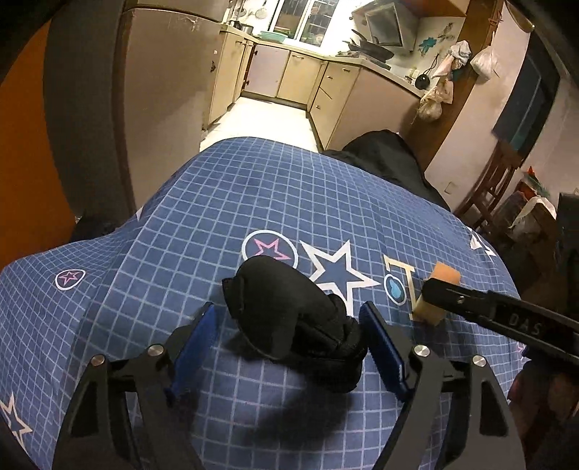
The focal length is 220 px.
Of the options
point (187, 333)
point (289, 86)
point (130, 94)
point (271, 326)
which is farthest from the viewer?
point (289, 86)

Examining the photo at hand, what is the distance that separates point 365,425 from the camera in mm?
102

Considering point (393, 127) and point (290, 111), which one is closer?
point (393, 127)

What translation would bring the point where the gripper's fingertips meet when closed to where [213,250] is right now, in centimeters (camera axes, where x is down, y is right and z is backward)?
(-3.3, -5.6, -3.0)

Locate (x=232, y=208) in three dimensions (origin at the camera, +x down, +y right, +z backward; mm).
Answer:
(-36, -51, -195)

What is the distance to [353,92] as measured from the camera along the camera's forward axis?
3.486ft

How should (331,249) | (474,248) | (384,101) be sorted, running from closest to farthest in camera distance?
(331,249) < (474,248) < (384,101)

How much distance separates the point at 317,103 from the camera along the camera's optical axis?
1.821 m

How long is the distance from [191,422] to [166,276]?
0.098 meters

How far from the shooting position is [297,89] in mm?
2237

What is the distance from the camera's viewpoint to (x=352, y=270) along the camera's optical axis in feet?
0.597

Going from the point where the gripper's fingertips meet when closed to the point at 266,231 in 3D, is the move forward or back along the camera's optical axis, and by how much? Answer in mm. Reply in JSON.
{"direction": "forward", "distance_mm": 56}

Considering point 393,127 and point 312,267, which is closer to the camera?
point 312,267

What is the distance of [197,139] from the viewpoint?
0.983 metres

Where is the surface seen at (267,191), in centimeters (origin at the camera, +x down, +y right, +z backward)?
(-5.7, -2.3, -22.2)

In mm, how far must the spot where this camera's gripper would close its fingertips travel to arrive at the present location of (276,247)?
60

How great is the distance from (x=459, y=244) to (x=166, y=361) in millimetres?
384

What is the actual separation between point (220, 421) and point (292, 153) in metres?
0.310

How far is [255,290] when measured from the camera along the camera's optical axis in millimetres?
110

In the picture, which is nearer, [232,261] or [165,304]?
[165,304]

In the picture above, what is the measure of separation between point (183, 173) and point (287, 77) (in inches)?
108.49

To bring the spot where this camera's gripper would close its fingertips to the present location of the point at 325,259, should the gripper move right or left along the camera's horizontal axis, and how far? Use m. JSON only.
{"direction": "right", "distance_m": 0.030}

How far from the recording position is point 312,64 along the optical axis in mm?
1977

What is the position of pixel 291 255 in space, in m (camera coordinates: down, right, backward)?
(0.006, 0.001, -0.176)

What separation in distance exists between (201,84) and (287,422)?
110.7cm

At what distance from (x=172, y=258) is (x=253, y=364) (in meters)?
0.095

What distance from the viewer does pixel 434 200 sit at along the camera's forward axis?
1018mm
